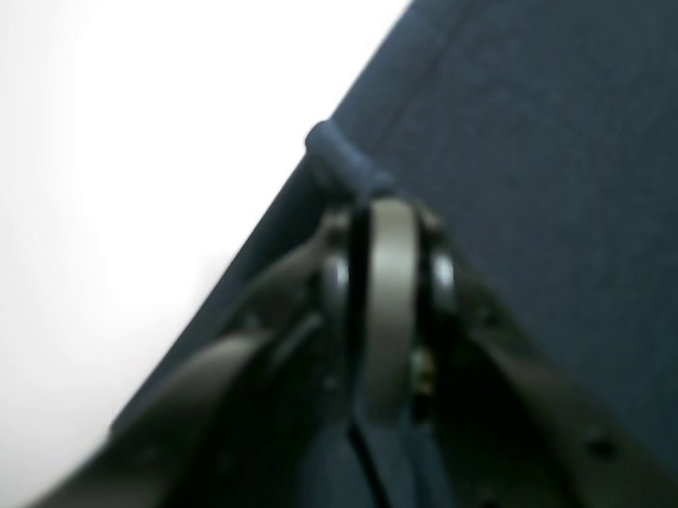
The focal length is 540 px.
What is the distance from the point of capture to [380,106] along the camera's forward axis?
224mm

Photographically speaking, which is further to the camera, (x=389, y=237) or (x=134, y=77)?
(x=134, y=77)

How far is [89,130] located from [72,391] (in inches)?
3.78

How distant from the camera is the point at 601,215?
22.6 centimetres

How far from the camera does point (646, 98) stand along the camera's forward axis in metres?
0.24

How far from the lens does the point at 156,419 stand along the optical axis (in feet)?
0.22

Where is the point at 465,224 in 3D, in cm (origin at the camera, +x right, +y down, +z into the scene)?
(5.2, -1.2, 21.8)

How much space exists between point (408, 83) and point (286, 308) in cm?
16.5

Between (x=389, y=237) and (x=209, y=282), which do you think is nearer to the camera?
(x=389, y=237)

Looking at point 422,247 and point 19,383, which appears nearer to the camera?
point 422,247

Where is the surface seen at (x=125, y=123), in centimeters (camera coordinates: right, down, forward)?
(-8.0, -4.9, 21.2)

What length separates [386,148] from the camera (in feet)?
0.73

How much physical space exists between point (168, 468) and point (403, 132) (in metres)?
0.19

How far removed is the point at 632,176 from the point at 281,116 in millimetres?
154

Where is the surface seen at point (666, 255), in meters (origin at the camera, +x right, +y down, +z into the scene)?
(0.144, 0.001, 0.227)

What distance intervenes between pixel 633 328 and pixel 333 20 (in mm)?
181

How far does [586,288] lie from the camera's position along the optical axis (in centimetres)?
22.0

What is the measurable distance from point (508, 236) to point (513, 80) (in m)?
0.07

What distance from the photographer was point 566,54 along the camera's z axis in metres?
0.24

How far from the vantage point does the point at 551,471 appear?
0.06 metres

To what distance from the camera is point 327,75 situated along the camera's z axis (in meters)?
0.23
